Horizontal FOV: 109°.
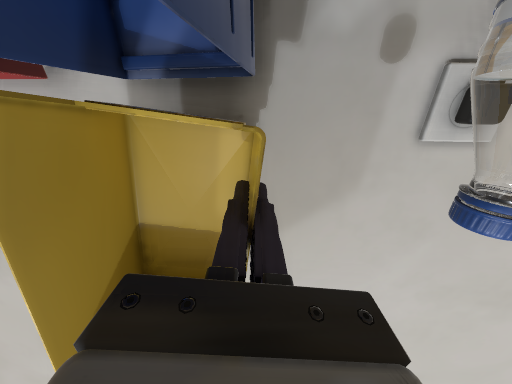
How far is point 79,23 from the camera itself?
0.158m

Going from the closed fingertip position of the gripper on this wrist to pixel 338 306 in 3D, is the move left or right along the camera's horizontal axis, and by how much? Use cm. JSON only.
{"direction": "right", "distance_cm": 3.0}

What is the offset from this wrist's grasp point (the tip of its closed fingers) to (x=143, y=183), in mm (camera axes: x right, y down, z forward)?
(-132, -8, 56)

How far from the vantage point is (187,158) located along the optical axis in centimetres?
21.3

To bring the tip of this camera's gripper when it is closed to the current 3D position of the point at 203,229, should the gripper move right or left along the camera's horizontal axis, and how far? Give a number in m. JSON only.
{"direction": "left", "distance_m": 0.065}

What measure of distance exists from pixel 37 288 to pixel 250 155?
0.203 m

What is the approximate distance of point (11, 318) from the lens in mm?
475

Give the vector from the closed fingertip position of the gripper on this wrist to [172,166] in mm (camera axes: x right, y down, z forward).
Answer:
(-93, -28, 49)

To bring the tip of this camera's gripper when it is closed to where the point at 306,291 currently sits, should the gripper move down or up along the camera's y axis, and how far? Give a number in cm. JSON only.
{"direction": "down", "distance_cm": 3.4}

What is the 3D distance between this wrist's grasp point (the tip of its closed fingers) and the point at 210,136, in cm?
8.3

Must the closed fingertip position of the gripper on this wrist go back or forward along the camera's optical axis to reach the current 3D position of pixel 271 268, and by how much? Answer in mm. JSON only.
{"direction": "back", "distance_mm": 90}

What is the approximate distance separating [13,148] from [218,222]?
0.177 metres

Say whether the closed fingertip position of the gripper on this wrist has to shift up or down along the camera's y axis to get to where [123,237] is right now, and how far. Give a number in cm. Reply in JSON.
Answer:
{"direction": "down", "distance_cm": 5.6}

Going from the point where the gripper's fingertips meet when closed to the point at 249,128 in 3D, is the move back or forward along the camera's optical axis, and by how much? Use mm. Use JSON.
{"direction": "back", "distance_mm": 81}

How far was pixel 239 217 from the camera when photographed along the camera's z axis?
109mm

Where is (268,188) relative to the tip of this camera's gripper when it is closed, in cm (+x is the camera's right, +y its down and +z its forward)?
(2.4, -0.3, 11.5)

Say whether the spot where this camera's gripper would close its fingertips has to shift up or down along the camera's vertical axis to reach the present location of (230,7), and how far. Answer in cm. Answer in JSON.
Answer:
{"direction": "up", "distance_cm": 10.3}

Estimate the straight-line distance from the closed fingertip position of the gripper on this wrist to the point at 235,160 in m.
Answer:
0.061

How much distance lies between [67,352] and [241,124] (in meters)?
0.251

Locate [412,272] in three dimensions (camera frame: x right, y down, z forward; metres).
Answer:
(0.285, 0.146, 0.335)
